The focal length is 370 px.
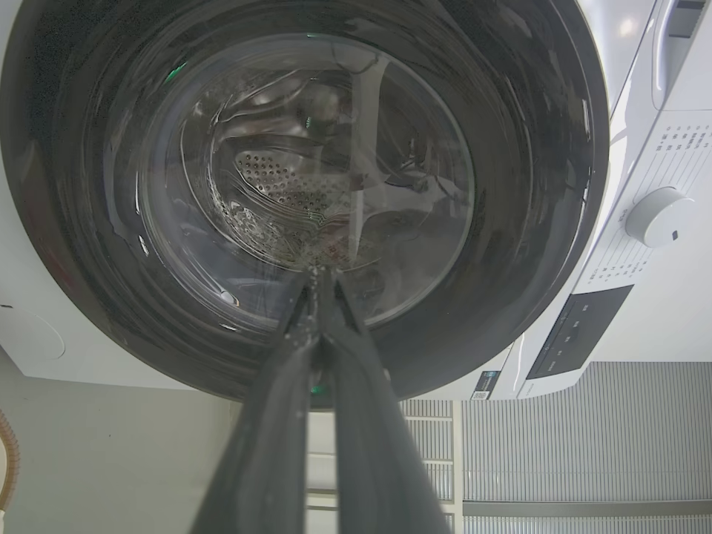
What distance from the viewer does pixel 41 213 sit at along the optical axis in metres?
0.296

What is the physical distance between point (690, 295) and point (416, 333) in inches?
14.51

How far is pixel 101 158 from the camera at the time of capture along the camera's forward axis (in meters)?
0.288

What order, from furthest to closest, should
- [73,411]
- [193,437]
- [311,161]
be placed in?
1. [193,437]
2. [73,411]
3. [311,161]

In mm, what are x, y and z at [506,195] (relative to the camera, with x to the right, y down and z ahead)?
(126, -60, 310)

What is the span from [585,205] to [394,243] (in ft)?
0.581

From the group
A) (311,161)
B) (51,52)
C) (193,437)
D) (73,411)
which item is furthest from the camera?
(193,437)

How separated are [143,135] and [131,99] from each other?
3.3 centimetres

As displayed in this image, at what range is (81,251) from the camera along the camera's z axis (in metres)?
0.322

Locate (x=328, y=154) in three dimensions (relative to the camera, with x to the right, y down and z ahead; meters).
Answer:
(-0.027, -0.112, 0.358)

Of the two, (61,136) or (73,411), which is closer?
(61,136)

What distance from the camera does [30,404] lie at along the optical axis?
1.803 ft

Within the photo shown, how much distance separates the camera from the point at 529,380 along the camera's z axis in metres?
0.507

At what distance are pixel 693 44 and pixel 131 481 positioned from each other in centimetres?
116.2

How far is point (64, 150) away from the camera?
0.273 m

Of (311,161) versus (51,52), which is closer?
(51,52)

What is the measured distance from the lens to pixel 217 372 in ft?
1.336

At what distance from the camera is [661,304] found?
0.477m

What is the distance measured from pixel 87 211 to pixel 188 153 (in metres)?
0.104

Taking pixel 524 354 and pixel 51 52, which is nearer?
pixel 51 52

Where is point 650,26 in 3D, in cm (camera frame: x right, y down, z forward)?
(22.0, -18.0, 26.7)

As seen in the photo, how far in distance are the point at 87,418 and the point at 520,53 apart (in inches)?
35.16

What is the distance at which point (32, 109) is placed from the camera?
0.252 metres
